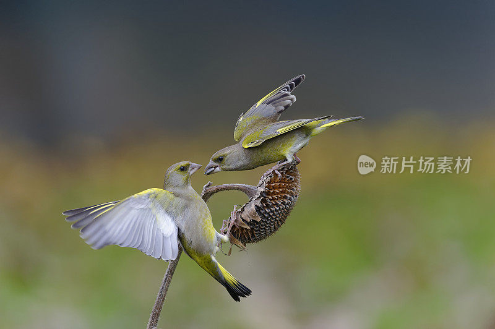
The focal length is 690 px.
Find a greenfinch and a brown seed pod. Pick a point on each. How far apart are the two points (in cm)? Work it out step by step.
Greenfinch: at (159, 224), depth ≈ 64.3 cm
Brown seed pod: at (262, 205), depth ≈ 67.2 cm
Difference in the image plane ≈ 9.8 cm
Depth difference = 67.2 - 64.3 = 2.9 cm
Distance = √(difference in the image plane² + depth difference²) = √(9.8² + 2.9²) = 10.2 cm
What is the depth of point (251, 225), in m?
0.678
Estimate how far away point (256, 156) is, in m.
0.727
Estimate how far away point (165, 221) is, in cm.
65.0
